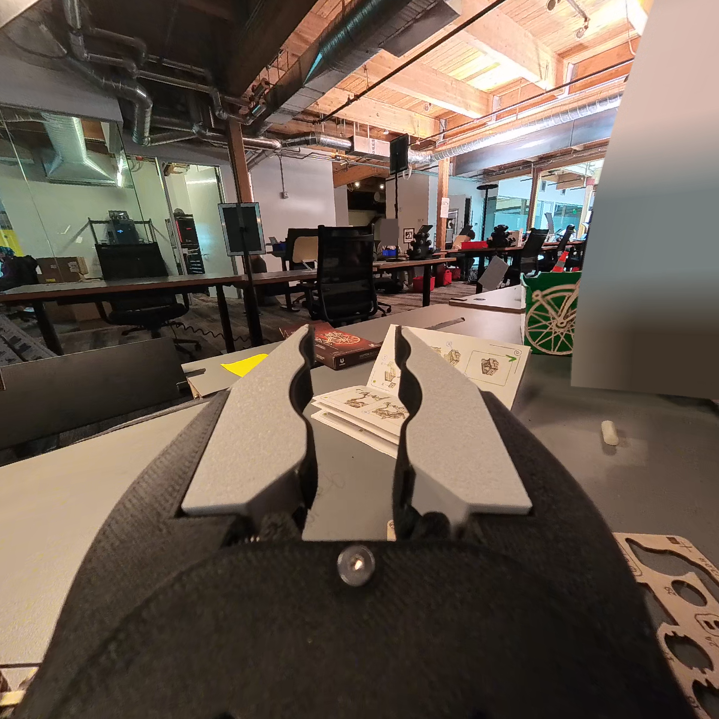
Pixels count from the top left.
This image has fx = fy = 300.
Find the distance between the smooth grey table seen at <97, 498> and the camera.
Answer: About 22.1 cm
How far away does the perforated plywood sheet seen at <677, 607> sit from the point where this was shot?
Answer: About 13.8 cm
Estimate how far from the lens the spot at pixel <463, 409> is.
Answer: About 8.7 cm
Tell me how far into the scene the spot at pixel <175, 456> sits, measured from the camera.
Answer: About 7.3 cm
